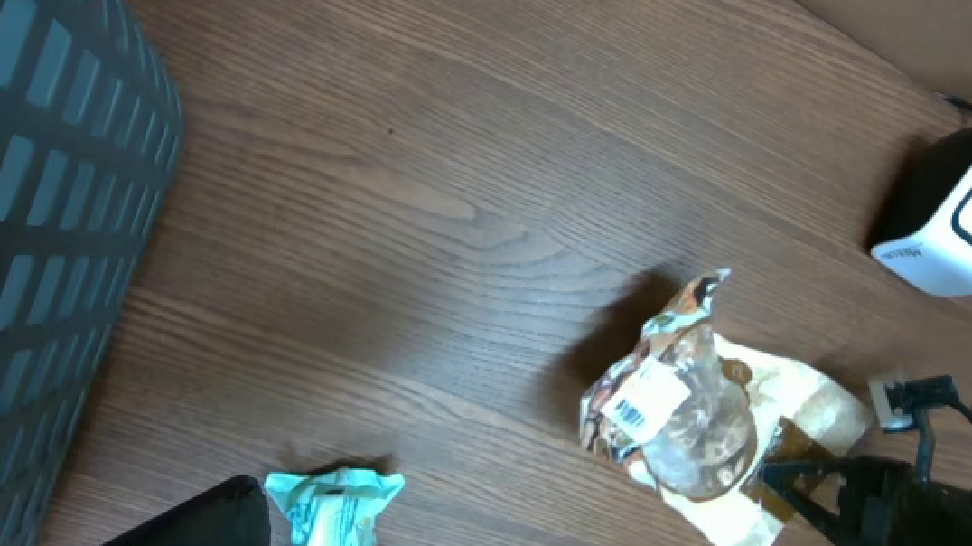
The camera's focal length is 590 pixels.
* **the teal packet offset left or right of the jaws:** left: 0.138 meters
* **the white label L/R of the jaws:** right
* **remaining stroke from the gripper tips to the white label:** 0.221 meters
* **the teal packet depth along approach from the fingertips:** 0.183 meters
